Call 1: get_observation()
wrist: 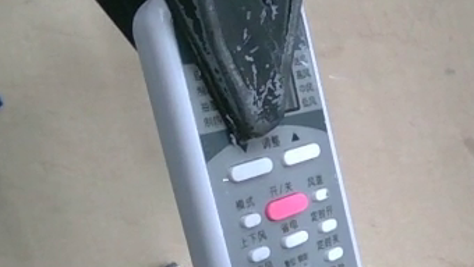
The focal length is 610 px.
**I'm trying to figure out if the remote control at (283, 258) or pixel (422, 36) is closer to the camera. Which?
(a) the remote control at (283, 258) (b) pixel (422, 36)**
(a)

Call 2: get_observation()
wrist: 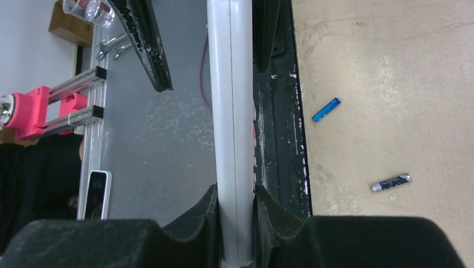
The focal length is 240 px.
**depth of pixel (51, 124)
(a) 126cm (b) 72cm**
(b)

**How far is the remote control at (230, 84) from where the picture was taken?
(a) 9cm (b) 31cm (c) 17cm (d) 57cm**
(a)

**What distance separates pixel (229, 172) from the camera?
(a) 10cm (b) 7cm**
(a)

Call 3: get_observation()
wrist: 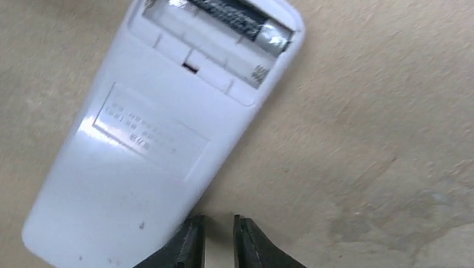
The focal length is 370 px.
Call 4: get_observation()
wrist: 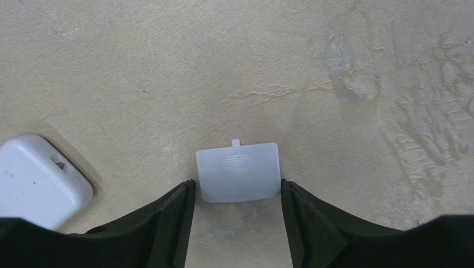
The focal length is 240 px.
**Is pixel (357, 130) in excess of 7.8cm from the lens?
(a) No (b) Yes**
(b)

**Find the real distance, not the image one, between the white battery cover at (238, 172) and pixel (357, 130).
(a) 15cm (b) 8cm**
(b)

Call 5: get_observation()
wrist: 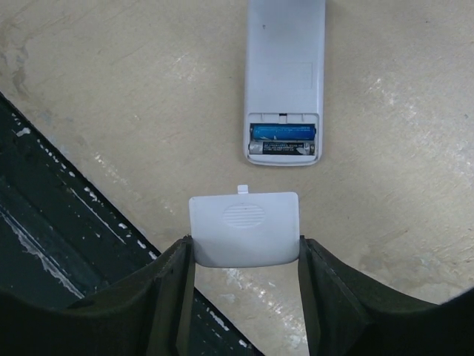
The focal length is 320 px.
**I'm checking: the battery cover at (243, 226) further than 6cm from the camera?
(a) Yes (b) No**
(a)

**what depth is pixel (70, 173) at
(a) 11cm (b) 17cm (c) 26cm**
(c)

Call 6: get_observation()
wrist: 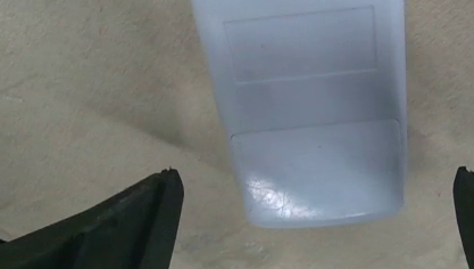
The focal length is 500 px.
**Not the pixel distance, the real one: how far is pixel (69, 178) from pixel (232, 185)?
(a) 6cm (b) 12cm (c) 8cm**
(a)

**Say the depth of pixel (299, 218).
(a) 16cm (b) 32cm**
(a)

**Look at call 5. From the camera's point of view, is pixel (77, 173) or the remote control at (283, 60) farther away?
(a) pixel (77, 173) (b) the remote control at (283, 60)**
(a)

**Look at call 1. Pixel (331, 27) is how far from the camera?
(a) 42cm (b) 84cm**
(a)

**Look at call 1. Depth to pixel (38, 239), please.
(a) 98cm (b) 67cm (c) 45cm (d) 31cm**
(d)

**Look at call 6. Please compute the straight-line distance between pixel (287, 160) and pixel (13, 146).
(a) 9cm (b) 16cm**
(a)

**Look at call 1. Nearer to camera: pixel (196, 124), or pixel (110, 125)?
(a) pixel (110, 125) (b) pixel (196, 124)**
(b)

